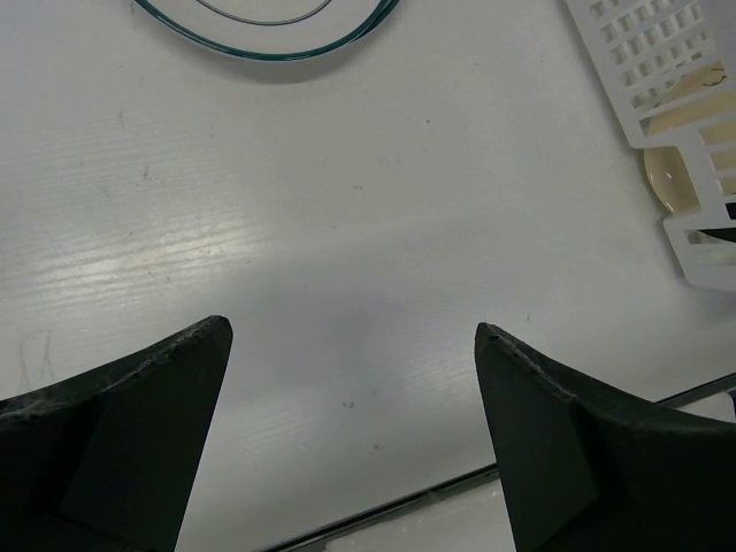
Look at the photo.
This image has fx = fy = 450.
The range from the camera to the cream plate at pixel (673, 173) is 37.4 cm.
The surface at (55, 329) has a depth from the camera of 27.8 cm.
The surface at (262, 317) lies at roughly 31.2 cm from the camera.
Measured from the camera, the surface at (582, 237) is 38.4 cm away.
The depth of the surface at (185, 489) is 11.8 cm.
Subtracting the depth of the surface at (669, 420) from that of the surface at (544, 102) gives 30.1 cm.
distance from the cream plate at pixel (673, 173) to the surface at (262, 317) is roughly 35.4 cm
